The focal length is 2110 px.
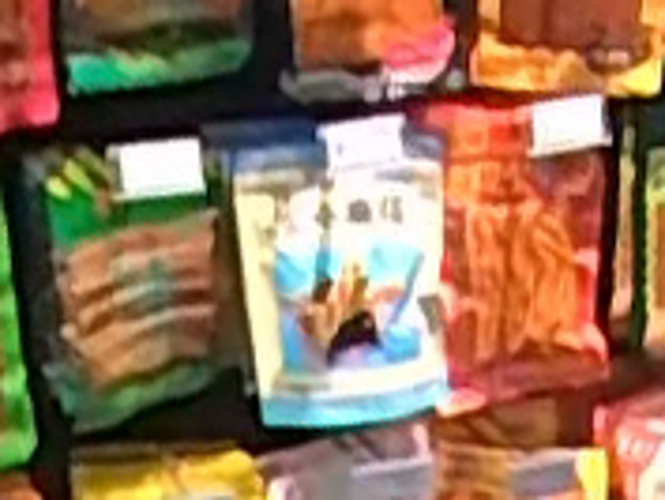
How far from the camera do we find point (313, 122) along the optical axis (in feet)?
6.317

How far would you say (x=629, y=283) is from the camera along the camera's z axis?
2128 millimetres

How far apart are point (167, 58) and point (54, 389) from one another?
0.338 meters

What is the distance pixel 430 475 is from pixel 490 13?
1.482 feet

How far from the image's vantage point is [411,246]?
6.515 feet

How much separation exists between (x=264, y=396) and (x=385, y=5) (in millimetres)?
384

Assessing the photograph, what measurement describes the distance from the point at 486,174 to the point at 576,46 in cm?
16.2

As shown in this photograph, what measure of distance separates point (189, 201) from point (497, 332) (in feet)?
1.245

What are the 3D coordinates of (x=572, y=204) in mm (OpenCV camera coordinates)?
(234, -44, 2050)

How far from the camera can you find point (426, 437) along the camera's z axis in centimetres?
203.2

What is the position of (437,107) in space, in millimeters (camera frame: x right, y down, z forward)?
(99, -134, 1987)

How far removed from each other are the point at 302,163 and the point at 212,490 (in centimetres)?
32.8

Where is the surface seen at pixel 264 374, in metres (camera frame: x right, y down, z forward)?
(-0.062, 0.115, 1.970)

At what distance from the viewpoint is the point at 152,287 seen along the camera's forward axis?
193.1 centimetres

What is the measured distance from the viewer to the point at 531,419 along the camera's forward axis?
6.823ft

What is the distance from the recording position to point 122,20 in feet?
6.102

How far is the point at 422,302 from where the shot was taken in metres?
2.009

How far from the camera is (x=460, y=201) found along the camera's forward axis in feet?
6.682
